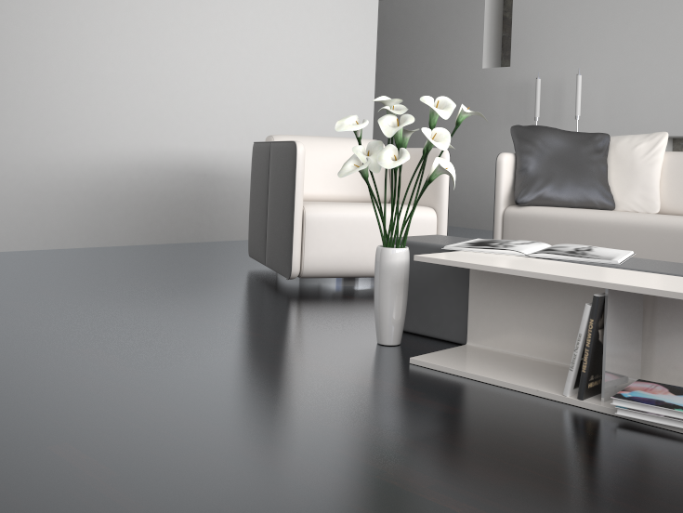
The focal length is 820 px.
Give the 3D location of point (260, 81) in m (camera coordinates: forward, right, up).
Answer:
(5.66, -0.57, 1.23)

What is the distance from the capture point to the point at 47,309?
3.06m

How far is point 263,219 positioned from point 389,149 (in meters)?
1.80

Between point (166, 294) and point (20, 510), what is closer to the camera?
point (20, 510)

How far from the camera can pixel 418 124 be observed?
7967 mm

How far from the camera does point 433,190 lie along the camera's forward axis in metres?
3.85

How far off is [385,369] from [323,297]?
3.84 feet

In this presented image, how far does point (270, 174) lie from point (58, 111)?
5.13ft

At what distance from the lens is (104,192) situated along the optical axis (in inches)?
196

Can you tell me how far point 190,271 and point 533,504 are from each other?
288cm

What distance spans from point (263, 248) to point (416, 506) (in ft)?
8.88

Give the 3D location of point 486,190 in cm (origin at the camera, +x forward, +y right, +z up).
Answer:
(741, 132, 60)

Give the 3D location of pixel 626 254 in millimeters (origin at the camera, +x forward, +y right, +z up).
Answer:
(2560, 897, 7)

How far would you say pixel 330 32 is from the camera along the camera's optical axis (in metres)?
6.04

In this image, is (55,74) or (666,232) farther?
(55,74)

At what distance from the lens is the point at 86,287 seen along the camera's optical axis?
3.55m

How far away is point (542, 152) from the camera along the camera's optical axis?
14.2 ft

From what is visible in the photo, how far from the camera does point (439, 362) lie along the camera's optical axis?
2387 mm

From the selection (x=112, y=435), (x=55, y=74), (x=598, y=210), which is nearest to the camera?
(x=112, y=435)

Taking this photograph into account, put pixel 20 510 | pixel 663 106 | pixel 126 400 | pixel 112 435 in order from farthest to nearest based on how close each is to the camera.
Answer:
1. pixel 663 106
2. pixel 126 400
3. pixel 112 435
4. pixel 20 510

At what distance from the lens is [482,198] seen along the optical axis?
293 inches

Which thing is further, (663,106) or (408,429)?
(663,106)

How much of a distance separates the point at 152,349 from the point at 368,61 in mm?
4323
